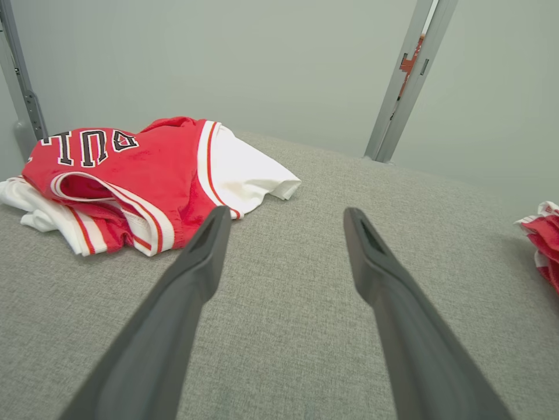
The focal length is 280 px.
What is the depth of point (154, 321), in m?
0.06
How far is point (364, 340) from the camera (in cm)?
19.4
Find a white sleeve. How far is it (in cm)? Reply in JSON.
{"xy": [248, 175], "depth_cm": 29.2}
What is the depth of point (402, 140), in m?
0.74
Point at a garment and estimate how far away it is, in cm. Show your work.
Position in the image: (121, 187)
Opposite edges: (8, 204), (289, 171)
Span in the image = √((289 - 8)² + (204 - 171)²) = 283 px
Physical span ≈ 25.9 cm
Depth = focal length · physical span / span in the image = 280 · 25.9 / 283 = 25.6 cm
